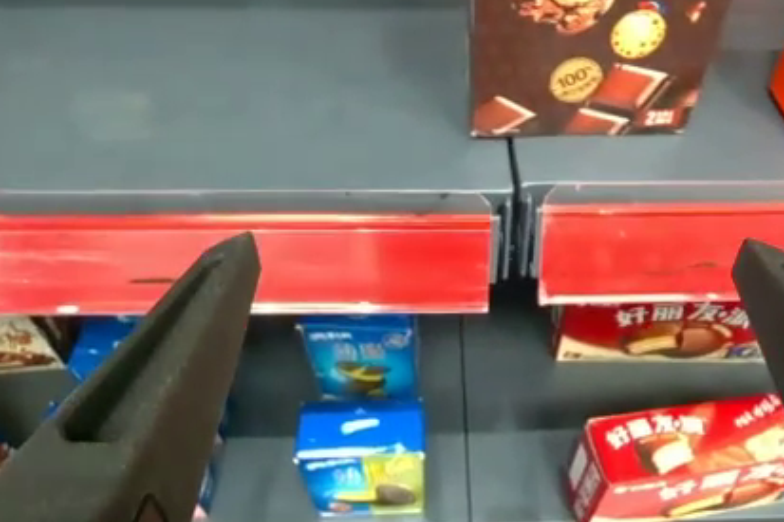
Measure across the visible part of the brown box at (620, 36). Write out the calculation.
Actual span: about 9.0 cm
Edge pixels: (469, 36), (718, 36)
Apparent span = 718 - 469 = 249 px
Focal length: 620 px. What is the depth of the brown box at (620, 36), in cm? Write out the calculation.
Depth = focal length * actual span / apparent span = 620 * 9.0 / 249 = 22.4 cm
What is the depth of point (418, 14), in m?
0.310
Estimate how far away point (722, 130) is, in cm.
25.9
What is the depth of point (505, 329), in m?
0.664
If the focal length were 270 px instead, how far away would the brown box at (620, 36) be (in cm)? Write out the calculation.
Depth = focal length * actual span / apparent span = 270 * 9.0 / 249 = 9.8 cm
